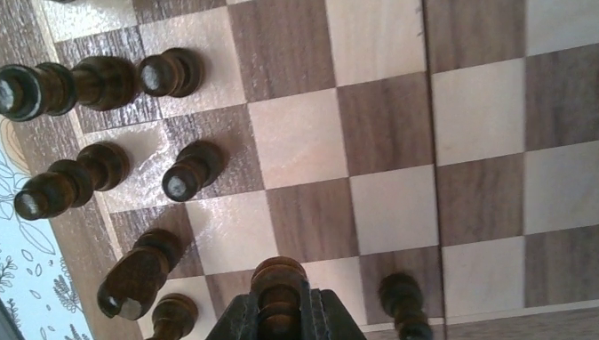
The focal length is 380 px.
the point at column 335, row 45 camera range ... 12.1 centimetres
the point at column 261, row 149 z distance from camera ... 13.1 centimetres
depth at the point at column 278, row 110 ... 12.7 centimetres
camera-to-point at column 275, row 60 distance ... 12.3 centimetres
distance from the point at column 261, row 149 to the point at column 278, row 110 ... 1.4 centimetres
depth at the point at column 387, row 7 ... 11.8 centimetres
